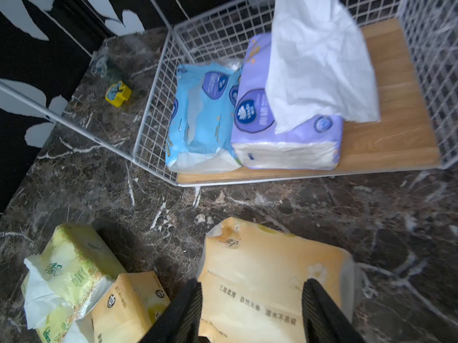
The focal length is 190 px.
Input: Measuring distance in pixels from the image's bottom edge, which of the blue pack seen at column 199, row 150 or the pale yellow pack seen at column 134, row 303 is closer?
Output: the pale yellow pack
Input: When a scanner sweeps this picture from top to bottom, does it reach the pale yellow pack seen at column 134, row 303 earlier than the blue pack seen at column 199, row 150?
Output: no
Input: If someone said the camera shows the pale yellow pack seen at column 134, row 303 on the gripper's right, would you disagree or agree?
Output: disagree
